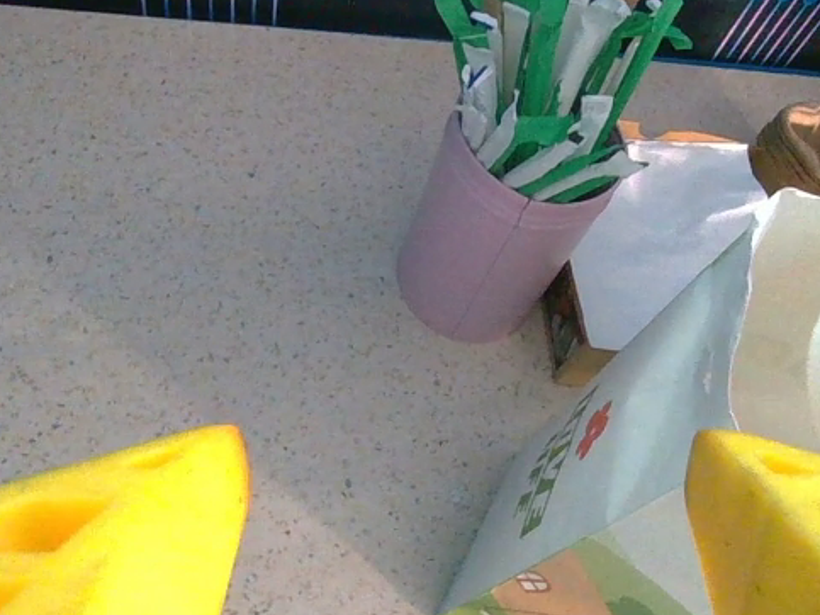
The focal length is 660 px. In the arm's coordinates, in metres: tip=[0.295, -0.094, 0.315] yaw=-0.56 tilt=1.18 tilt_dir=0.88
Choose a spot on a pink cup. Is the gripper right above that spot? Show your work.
Pink cup: pixel (483, 248)
Where the gripper would land: below the picture
Error right in the picture: about 0.068 m
Error up in the picture: about 0.193 m
Picture right, in the arm's axes = (cos(yaw), sin(yaw)) = (cos(-0.56), sin(-0.56)) = (0.847, -0.531)
Picture up, in the arm's axes = (-sin(yaw), cos(yaw)) = (0.531, 0.847)
Move = error right * picture right + error up * picture up = 0.068 * (0.847, -0.531) + 0.193 * (0.531, 0.847) = (0.160, 0.127) m
Target = tip + move = (0.295, -0.094) + (0.160, 0.127) = (0.455, 0.033) m
Length of the move = sqrt(0.160^2 + 0.127^2) = 0.204 m
Lined up (within 0.02 m)? 0.204 >= 0.02, so no
